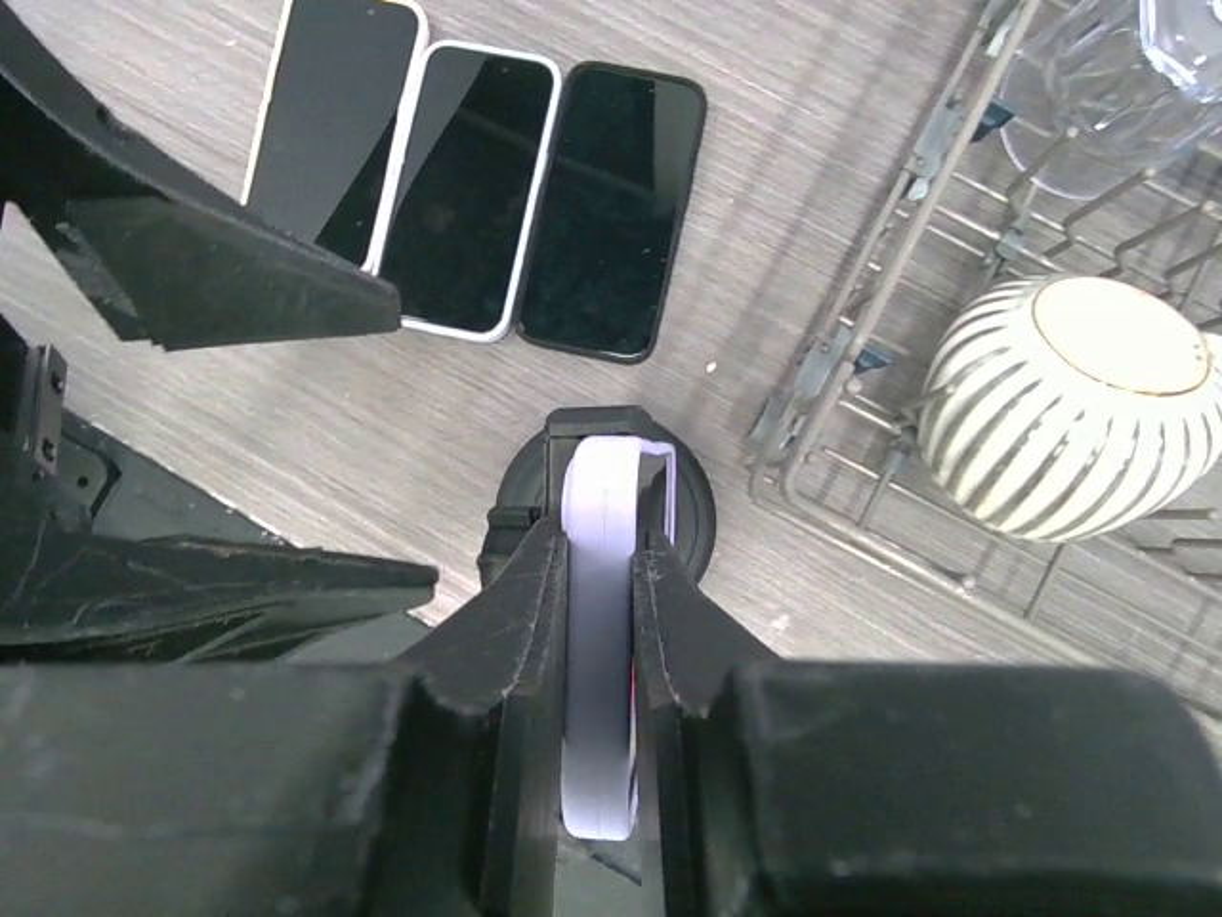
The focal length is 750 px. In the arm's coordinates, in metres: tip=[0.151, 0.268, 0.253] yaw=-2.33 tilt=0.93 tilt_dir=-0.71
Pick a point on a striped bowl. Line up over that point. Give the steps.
Striped bowl: pixel (1072, 405)
Where the gripper would land: (599, 548)
Gap right in the picture ≈ 0.147 m
Gap up in the picture ≈ 0.041 m
Picture right, in the arm's axes = (cos(yaw), sin(yaw)) = (cos(-2.33), sin(-2.33)) = (-0.688, -0.725)
Picture up, in the arm's axes = (-sin(yaw), cos(yaw)) = (0.725, -0.688)
Move = gap right · picture right + gap up · picture up = 0.147 · (-0.688, -0.725) + 0.041 · (0.725, -0.688) = (-0.071, -0.135) m
Goal = tip + move = (0.151, 0.268) + (-0.071, -0.135) = (0.080, 0.133) m
Length of the move = √((-0.071)² + (-0.135)²) = 0.153 m
Lined up to begin with (within 0.02 m)? 0.153 ≥ 0.02, so no
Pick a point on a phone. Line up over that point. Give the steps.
Phone: pixel (631, 125)
Where the gripper would land: (599, 548)
Gap right in the picture ≈ -0.004 m
Gap up in the picture ≈ 0.199 m
Picture right, in the arm's axes = (cos(yaw), sin(yaw)) = (cos(-2.33), sin(-2.33)) = (-0.688, -0.725)
Picture up, in the arm's axes = (-sin(yaw), cos(yaw)) = (0.725, -0.688)
Move = gap right · picture right + gap up · picture up = -0.004 · (-0.688, -0.725) + 0.199 · (0.725, -0.688) = (0.147, -0.134) m
Goal = tip + move = (0.151, 0.268) + (0.147, -0.134) = (0.298, 0.134) m
Length of the move = √(0.147² + (-0.134)²) = 0.199 m
Lined up to begin with (within 0.02 m)? 0.199 ≥ 0.02, so no
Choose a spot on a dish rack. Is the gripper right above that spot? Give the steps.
Dish rack: pixel (1131, 600)
Where the gripper would land: (599, 548)
Gap right in the picture ≈ 0.249 m
Gap up in the picture ≈ -0.041 m
Picture right, in the arm's axes = (cos(yaw), sin(yaw)) = (cos(-2.33), sin(-2.33)) = (-0.688, -0.725)
Picture up, in the arm's axes = (-sin(yaw), cos(yaw)) = (0.725, -0.688)
Move = gap right · picture right + gap up · picture up = 0.249 · (-0.688, -0.725) + (-0.041) · (0.725, -0.688) = (-0.201, -0.152) m
Goal = tip + move = (0.151, 0.268) + (-0.201, -0.152) = (-0.050, 0.116) m
Length of the move = √((-0.201)² + (-0.152)²) = 0.252 m
Lined up (within 0.02 m)? 0.252 ≥ 0.02, so no
